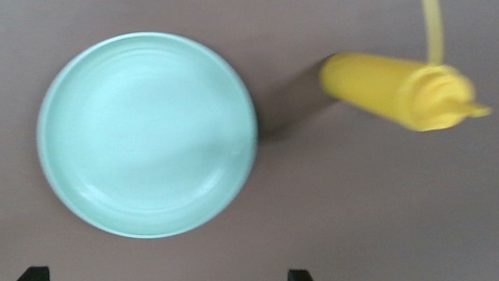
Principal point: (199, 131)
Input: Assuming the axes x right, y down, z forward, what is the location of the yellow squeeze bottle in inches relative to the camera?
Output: (5.8, -0.9, 10.7)
